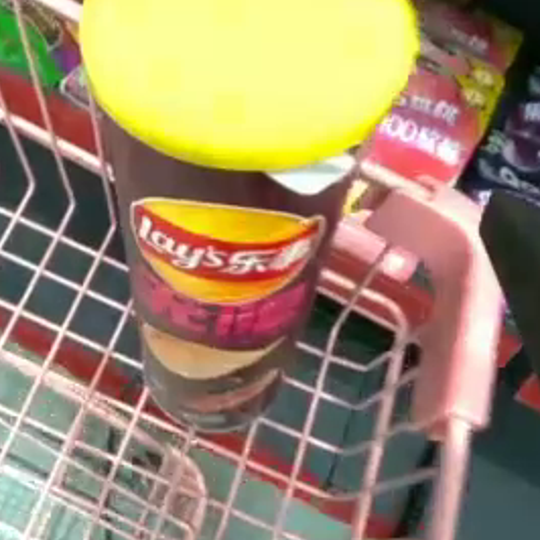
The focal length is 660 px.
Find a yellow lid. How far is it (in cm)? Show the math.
Pixel: (250, 37)
Edges: (80, 42), (417, 42)
Span in the image = 417 - 80 = 337 px
True span ≈ 6.9 cm
Depth = focal length · true span / span in the image = 660 · 6.9 / 337 = 13.5 cm
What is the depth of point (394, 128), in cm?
47.6
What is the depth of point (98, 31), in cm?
13.5
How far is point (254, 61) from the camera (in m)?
0.13
